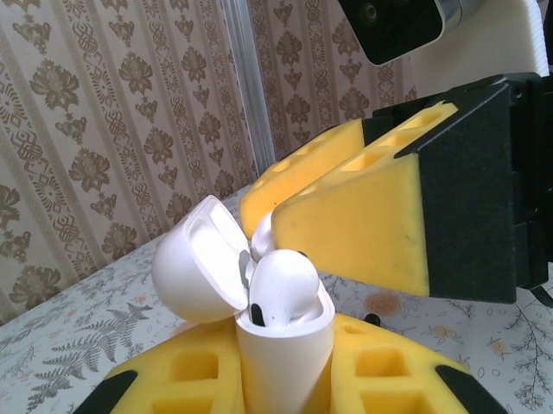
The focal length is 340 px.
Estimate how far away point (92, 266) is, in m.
0.569
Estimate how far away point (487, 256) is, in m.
0.086
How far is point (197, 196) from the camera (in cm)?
74.4
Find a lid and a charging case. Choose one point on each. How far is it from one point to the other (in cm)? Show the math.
Lid: at (197, 272), depth ~ 6.1 cm
Charging case: at (285, 357), depth ~ 6.3 cm
Gap in the image plane ~ 2.3 cm
Depth gap = 6.3 - 6.1 = 0.2 cm
Straight-line distance = sqrt(gap in the image plane**2 + depth gap**2) = sqrt(2.3**2 + 0.2**2) = 2.3 cm
